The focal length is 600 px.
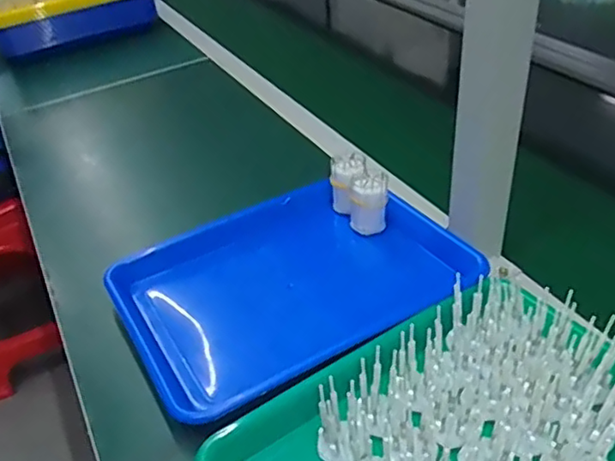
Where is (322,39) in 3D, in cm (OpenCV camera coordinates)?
(5.4, -67.5, 223.1)

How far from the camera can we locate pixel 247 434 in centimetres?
46.7

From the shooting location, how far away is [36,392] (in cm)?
150.1

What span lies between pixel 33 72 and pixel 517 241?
1.064 meters

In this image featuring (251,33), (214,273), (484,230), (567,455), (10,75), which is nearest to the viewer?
(567,455)

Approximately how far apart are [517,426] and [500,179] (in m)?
0.238

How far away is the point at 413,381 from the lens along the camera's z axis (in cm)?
47.7

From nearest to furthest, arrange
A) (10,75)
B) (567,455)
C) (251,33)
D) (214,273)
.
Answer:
1. (567,455)
2. (214,273)
3. (10,75)
4. (251,33)

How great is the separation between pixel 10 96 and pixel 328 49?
125.1cm

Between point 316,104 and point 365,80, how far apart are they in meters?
0.206

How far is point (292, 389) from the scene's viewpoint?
19.12 inches

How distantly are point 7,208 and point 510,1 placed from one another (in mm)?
1198

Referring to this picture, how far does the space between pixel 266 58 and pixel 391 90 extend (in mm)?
474

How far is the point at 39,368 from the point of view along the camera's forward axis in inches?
60.84

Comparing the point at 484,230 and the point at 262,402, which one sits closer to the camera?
the point at 262,402

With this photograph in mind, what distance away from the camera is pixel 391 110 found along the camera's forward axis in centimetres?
229.9

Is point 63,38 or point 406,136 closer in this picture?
point 63,38

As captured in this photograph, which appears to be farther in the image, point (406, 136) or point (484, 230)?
point (406, 136)

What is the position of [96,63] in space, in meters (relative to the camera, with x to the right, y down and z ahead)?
(-0.463, -0.362, 1.353)

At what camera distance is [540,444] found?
432 mm

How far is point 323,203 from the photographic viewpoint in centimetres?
72.7

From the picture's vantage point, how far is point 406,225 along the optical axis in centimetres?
66.5

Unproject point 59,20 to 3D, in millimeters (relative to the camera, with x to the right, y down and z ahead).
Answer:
(-522, -438, 1306)
